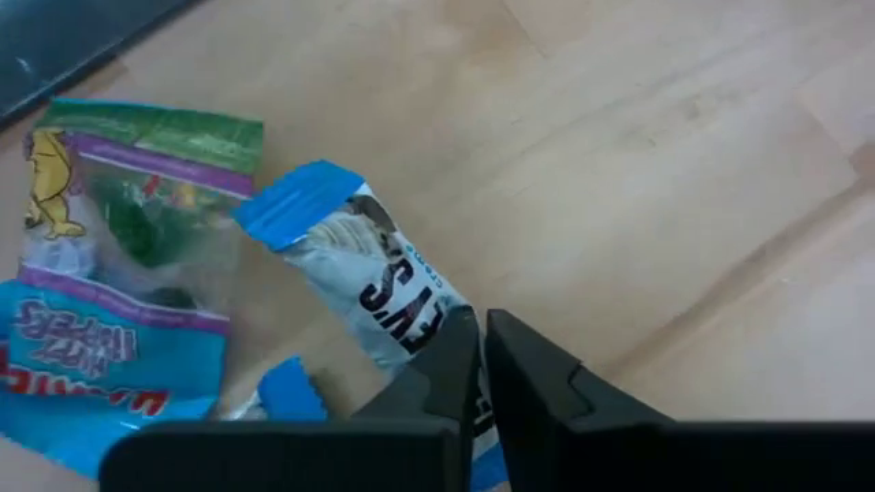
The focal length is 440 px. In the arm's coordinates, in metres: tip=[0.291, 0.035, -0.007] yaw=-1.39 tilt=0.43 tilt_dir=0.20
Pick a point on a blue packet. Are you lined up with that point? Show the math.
Blue packet: at (96, 358)
Spot straight below the gripper: (481, 326)
Error right in the picture ≈ -0.093 m
Error up in the picture ≈ -0.007 m
Picture right, in the arm's axes = (cos(yaw), sin(yaw)) = (cos(-1.39), sin(-1.39)) = (0.180, -0.984)
Picture up, in the arm's axes = (-sin(yaw), cos(yaw)) = (0.984, 0.180)
Move = error right × picture right + error up × picture up = -0.093 × (0.180, -0.984) + (-0.007) × (0.984, 0.180) = (-0.024, 0.090) m
Target = tip + move = (0.291, 0.035) + (-0.024, 0.090) = (0.267, 0.125) m
Length of the move = √((-0.024)² + 0.090²) = 0.093 m
Lined up (within 0.02 m)? 0.093 ≥ 0.02, so no
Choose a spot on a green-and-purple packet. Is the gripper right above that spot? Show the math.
Green-and-purple packet: at (138, 192)
Spot straight below the gripper: (481, 326)
Error right in the picture ≈ -0.083 m
Error up in the picture ≈ 0.034 m
Picture right, in the arm's axes = (cos(yaw), sin(yaw)) = (cos(-1.39), sin(-1.39)) = (0.180, -0.984)
Picture up, in the arm's axes = (-sin(yaw), cos(yaw)) = (0.984, 0.180)
Move = error right × picture right + error up × picture up = -0.083 × (0.180, -0.984) + 0.034 × (0.984, 0.180) = (0.019, 0.088) m
Target = tip + move = (0.291, 0.035) + (0.019, 0.088) = (0.310, 0.123) m
Length of the move = √(0.019² + 0.088²) = 0.090 m
Lined up (within 0.02 m)? 0.090 ≥ 0.02, so no
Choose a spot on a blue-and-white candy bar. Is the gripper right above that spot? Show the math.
Blue-and-white candy bar: at (357, 268)
Spot straight below the gripper: (481, 326)
Error right in the picture ≈ -0.026 m
Error up in the picture ≈ 0.014 m
Picture right, in the arm's axes = (cos(yaw), sin(yaw)) = (cos(-1.39), sin(-1.39)) = (0.180, -0.984)
Picture up, in the arm's axes = (-sin(yaw), cos(yaw)) = (0.984, 0.180)
Move = error right × picture right + error up × picture up = -0.026 × (0.180, -0.984) + 0.014 × (0.984, 0.180) = (0.009, 0.028) m
Target = tip + move = (0.291, 0.035) + (0.009, 0.028) = (0.300, 0.063) m
Length of the move = √(0.009² + 0.028²) = 0.029 m
Lined up (within 0.02 m)? 0.029 ≥ 0.02, so no
